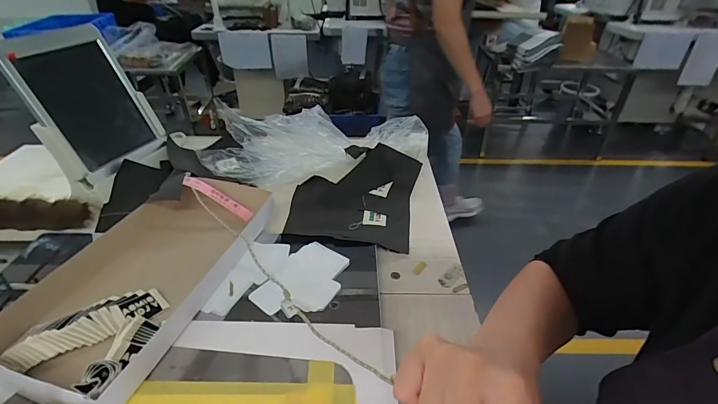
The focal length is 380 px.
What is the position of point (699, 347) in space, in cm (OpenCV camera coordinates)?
(18.9, 8.1, 20.9)

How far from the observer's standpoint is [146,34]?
2084mm

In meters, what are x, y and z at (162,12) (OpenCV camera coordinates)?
(-1.228, -1.183, 2.342)

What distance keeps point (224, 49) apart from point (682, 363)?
2.334m

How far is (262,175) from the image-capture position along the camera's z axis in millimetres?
577

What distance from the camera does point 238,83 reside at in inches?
93.28

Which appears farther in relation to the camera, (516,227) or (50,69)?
(516,227)

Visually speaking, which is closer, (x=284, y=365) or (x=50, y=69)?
(x=284, y=365)

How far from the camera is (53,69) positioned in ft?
1.688

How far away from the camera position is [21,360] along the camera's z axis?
0.351 metres

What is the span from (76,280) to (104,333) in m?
0.090

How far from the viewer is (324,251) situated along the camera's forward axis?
491 millimetres

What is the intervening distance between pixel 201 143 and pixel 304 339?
0.494 m

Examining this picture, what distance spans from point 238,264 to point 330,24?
2225mm

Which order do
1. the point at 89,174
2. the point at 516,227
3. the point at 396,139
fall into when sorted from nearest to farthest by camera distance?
the point at 89,174 → the point at 396,139 → the point at 516,227

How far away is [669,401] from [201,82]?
2.511 m

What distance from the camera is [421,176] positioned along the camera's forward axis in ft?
2.191

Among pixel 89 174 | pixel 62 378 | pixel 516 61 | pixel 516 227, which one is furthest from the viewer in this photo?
pixel 516 61

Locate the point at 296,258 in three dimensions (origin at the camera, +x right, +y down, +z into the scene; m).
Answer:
(-0.080, 0.072, 0.478)

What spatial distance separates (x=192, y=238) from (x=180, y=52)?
1.893 meters

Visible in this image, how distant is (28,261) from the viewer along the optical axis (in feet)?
1.580

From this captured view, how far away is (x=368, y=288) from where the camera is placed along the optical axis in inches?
17.69

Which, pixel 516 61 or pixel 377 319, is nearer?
pixel 377 319
